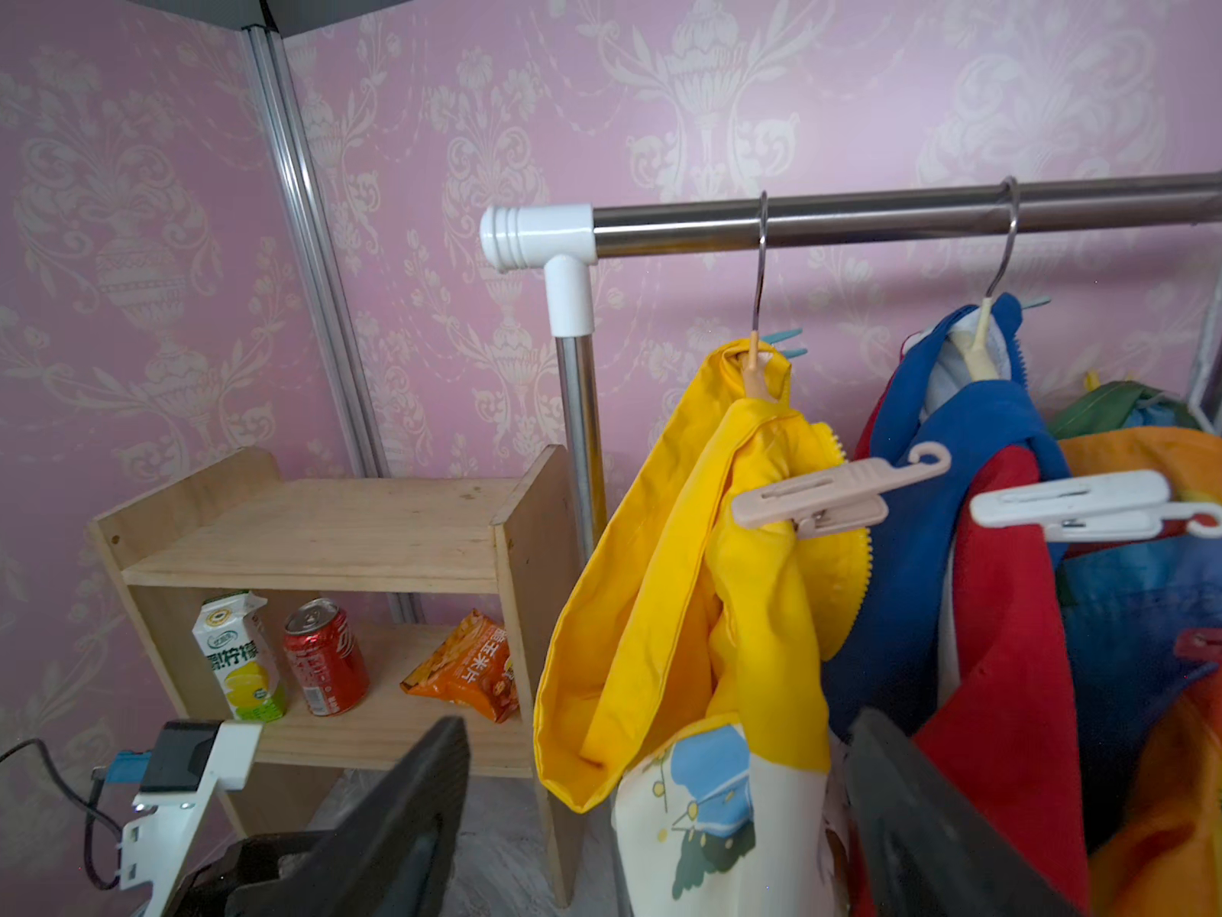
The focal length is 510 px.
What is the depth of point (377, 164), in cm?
68.3
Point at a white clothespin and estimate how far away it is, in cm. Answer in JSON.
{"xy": [1084, 507], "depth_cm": 19.2}
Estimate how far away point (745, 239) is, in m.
0.253
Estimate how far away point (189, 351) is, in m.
0.647
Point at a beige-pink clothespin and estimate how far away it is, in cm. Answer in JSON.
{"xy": [830, 497], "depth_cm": 19.0}
